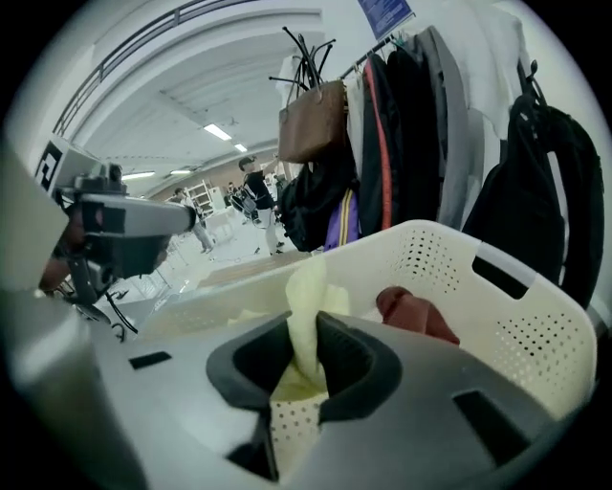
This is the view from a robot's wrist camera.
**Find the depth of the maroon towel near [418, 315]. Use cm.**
13.3 cm.

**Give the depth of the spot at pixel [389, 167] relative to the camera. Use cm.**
36.8 cm.

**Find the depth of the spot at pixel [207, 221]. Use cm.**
318.0 cm.

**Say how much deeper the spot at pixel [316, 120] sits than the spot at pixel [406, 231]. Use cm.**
25.3 cm.

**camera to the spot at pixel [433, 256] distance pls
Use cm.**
15.6 cm.

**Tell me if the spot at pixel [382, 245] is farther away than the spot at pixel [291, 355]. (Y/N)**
Y.

